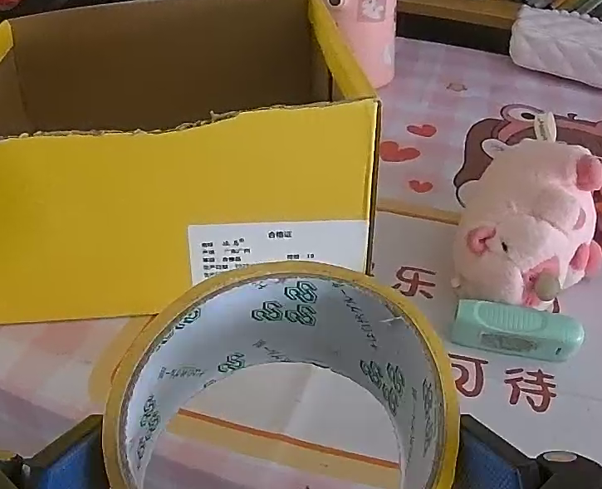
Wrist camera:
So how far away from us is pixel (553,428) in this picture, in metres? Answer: Close to 0.263 m.
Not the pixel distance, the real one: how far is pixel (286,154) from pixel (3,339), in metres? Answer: Estimated: 0.181 m.
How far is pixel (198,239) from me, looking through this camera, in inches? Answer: It's roughly 11.6 in from the lens.
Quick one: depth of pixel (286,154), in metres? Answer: 0.273 m from the camera.
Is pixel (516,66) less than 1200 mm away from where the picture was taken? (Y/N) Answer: Y
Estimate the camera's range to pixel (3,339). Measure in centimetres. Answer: Pixel (3,339) sits about 30.6 cm away.
